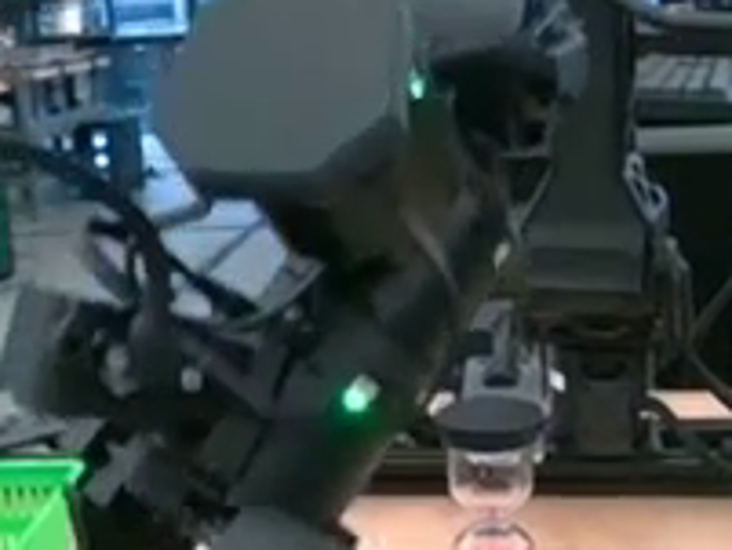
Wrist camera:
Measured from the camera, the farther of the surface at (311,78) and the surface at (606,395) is the surface at (606,395).
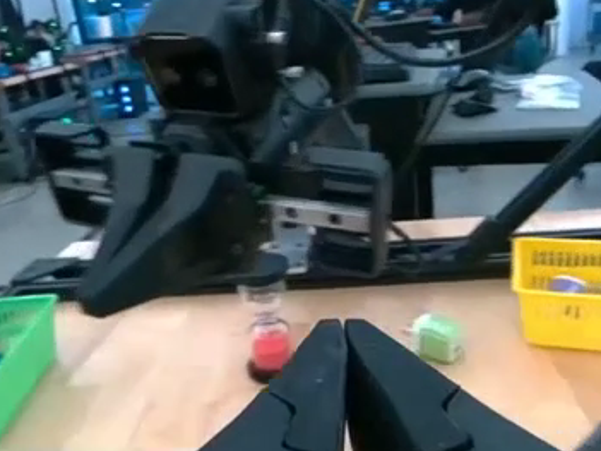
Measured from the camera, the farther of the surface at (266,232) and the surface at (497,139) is the surface at (497,139).
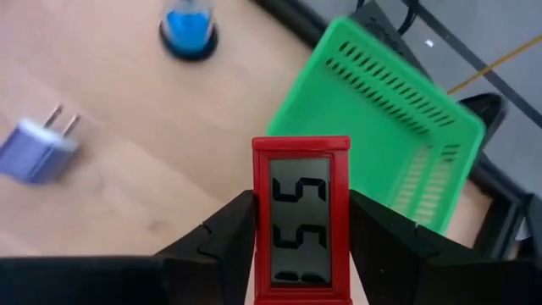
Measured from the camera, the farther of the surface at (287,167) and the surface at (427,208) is the surface at (427,208).
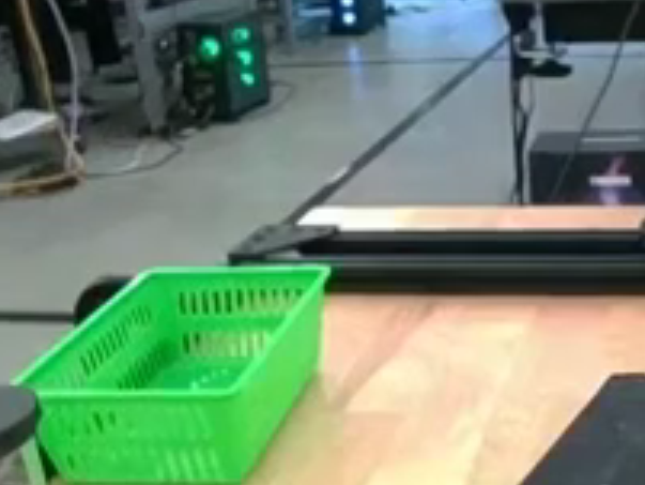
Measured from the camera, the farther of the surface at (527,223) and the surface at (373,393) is the surface at (527,223).
